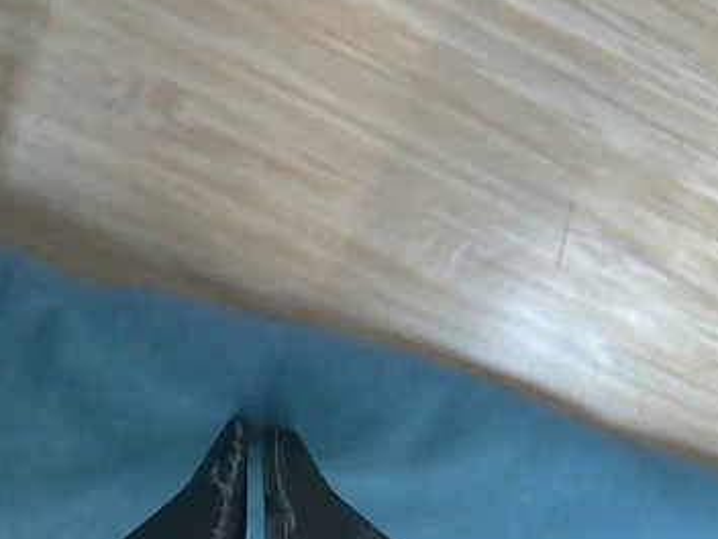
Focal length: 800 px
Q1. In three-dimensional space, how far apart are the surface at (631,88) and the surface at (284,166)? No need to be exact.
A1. Estimated: 2 inches.

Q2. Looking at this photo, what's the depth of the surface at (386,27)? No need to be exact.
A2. 5 inches from the camera.

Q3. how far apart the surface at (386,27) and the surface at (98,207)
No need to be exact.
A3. It comes to 2 inches.

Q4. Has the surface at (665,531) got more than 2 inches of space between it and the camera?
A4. yes

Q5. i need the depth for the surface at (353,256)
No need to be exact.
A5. Maybe 6 inches.

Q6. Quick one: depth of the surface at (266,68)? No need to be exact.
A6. The depth is 5 inches.

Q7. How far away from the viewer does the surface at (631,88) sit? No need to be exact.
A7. Looks like 6 inches.

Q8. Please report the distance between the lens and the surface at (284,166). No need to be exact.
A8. Around 5 inches.

